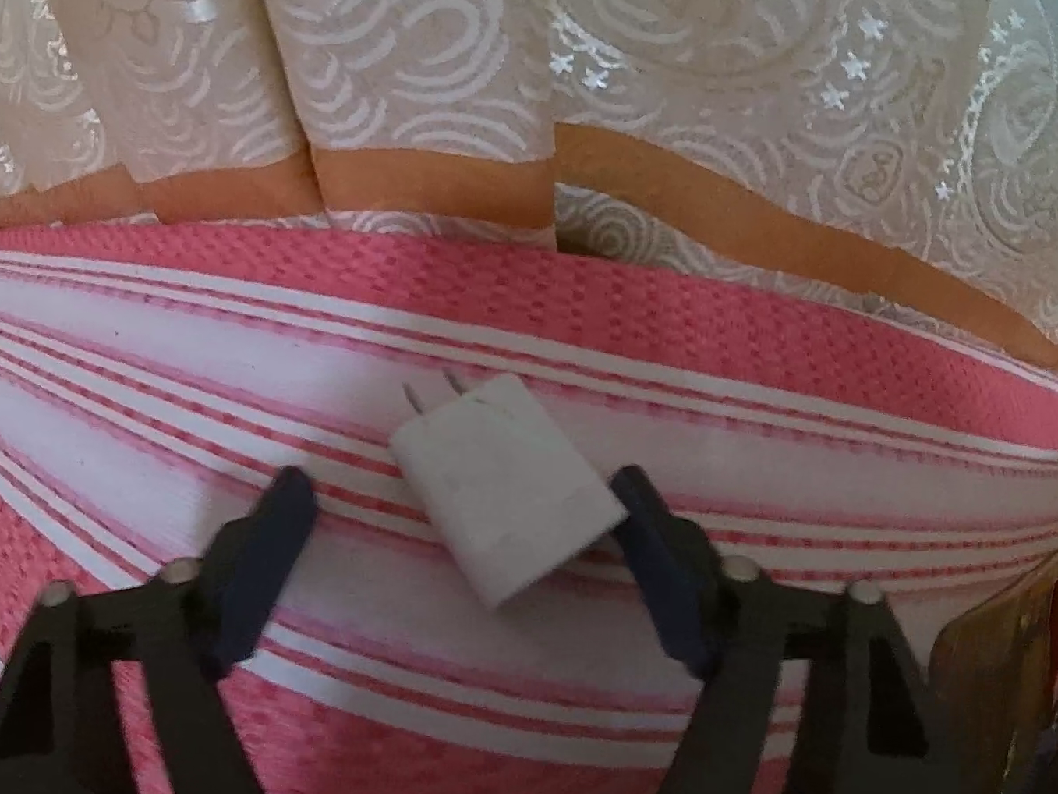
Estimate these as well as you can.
how far between the white plug-in charger seen at (502, 490) and the cream patterned curtain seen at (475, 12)
(in metres) Use a full sentence.
The distance separating the white plug-in charger and the cream patterned curtain is roughly 0.118m.
Let's figure out how wide the white plug-in charger is. (in metres) Use a full sentence.
A gripper closing on the white plug-in charger needs an opening of about 0.036m.
What depth does the camera see the cream patterned curtain at? (in metres) Use a full sentence.
Relative to the camera, the cream patterned curtain sits at a depth of 0.101m.
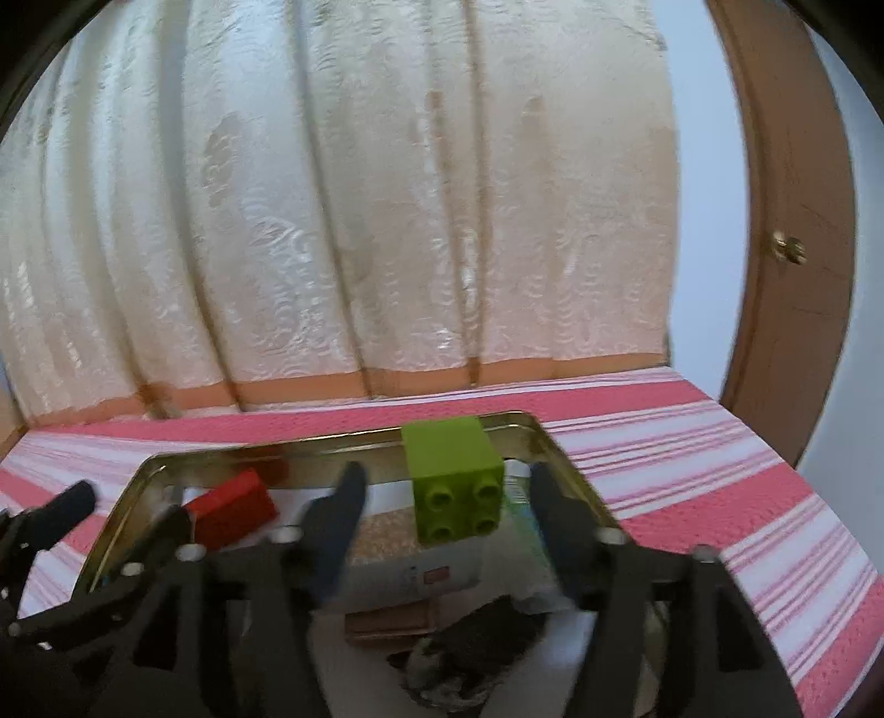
Let's figure out how wide the green studded block is. (in metres) Use a full sentence.
A gripper closing on the green studded block needs an opening of about 0.027m.
What depth does the camera see the green studded block at? (in metres) Use a full sentence.
Relative to the camera, the green studded block sits at a depth of 0.095m.
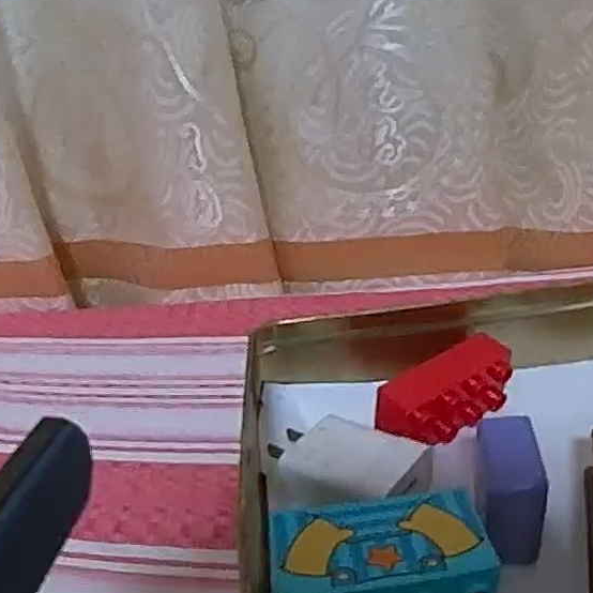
Let's figure out how wide the red brick is. (in metres) Use a full sentence.
A gripper closing on the red brick needs an opening of about 0.034m.
What depth does the camera see the teal studded block seen at (386, 576) at? (in metres) Use a full sentence.
Relative to the camera, the teal studded block seen at (386, 576) sits at a depth of 0.164m.
